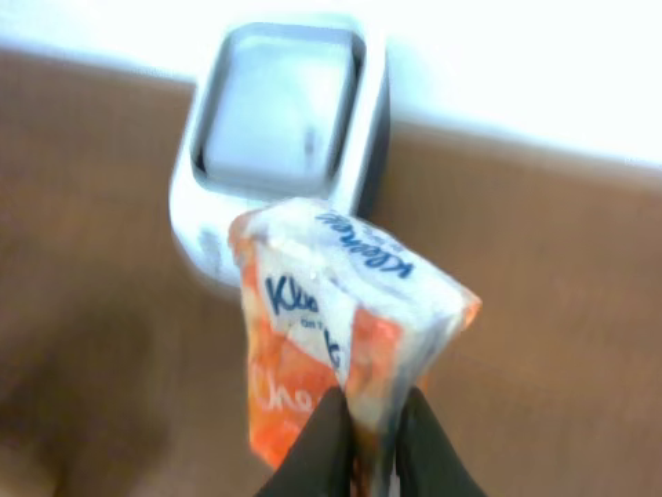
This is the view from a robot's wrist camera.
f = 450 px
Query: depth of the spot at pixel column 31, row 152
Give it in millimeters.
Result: about 336 millimetres
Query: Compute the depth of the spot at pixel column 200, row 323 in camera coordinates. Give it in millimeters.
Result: about 252 millimetres
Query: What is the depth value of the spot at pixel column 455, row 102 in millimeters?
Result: about 262 millimetres
